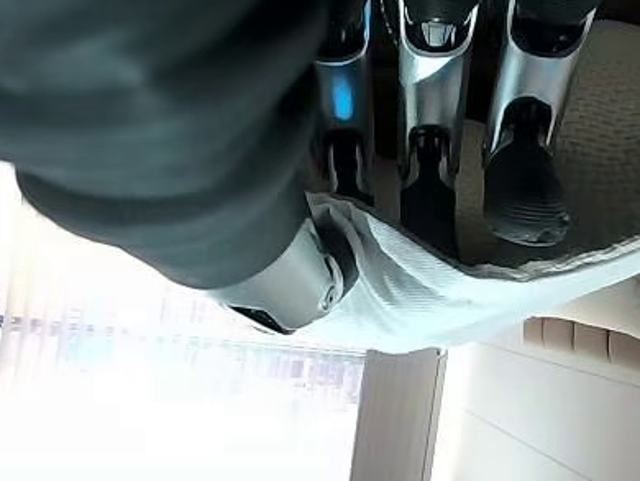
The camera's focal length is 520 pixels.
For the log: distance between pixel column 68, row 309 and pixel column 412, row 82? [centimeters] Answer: 176.8 centimeters
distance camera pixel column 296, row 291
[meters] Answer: 0.121 meters
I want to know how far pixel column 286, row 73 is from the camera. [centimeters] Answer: 8.0 centimeters
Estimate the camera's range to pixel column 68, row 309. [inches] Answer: 66.1 inches
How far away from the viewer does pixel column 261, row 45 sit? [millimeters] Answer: 75 millimeters
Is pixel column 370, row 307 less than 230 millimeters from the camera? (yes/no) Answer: yes
